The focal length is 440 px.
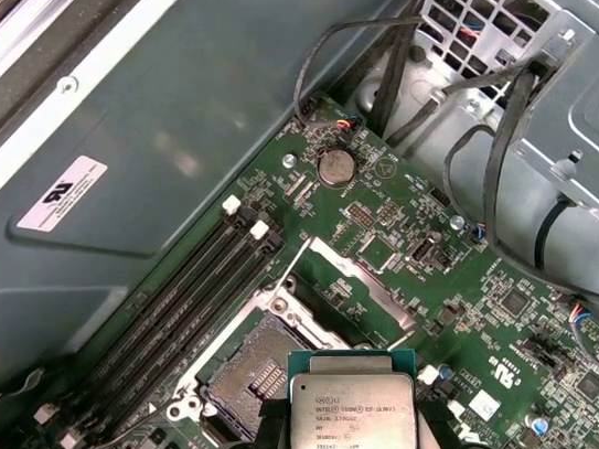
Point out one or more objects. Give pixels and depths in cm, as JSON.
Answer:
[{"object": "white sticker", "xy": [65, 193], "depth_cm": 14.5}, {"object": "cpu cover", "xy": [362, 281], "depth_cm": 24.0}]

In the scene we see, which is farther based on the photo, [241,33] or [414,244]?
[414,244]

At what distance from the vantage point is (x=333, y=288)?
24.1 cm

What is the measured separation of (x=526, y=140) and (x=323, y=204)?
115mm

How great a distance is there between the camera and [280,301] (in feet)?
0.770

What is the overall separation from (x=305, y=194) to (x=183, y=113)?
3.83 inches

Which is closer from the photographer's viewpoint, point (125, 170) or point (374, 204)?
point (125, 170)

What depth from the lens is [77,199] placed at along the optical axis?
6.01 inches

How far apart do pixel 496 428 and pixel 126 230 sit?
0.213 metres

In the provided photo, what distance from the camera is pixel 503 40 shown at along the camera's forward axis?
20.6 cm

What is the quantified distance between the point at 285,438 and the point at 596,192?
140 mm

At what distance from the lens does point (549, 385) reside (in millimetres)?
224

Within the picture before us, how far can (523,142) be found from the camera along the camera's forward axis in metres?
0.161

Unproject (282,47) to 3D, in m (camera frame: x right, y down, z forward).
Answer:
(-0.007, -0.077, 0.192)

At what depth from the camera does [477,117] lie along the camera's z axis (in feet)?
0.852

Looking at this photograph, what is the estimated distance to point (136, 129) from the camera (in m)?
0.152

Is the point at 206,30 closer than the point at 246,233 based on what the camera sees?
Yes

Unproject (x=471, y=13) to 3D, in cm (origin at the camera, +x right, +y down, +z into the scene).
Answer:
(8.4, -10.3, 20.8)
